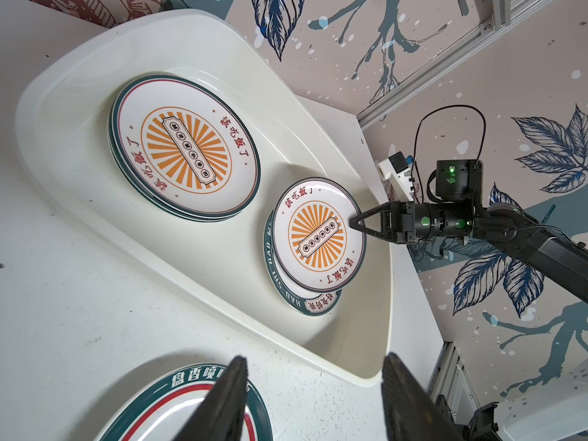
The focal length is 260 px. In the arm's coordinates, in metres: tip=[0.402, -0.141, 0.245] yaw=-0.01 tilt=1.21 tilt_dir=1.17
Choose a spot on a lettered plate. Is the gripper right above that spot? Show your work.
Lettered plate: pixel (319, 248)
Going straight down, the gripper lands at: (125, 389)
Error right in the image ~ 0.218 m
Error up in the image ~ 0.193 m
Image right, in the arm's axes = (cos(yaw), sin(yaw)) = (cos(-0.01), sin(-0.01)) = (1.000, -0.010)
Image up, in the arm's axes = (-sin(yaw), cos(yaw)) = (0.010, 1.000)
Move = error right * image right + error up * image up = 0.218 * (1.000, -0.010) + 0.193 * (0.010, 1.000) = (0.220, 0.191) m
Target = tip + move = (0.402, -0.141) + (0.220, 0.191) = (0.622, 0.050) m
Distance to move = sqrt(0.220**2 + 0.191**2) = 0.291 m
Lined up (within 0.02 m)? 0.291 >= 0.02, so no
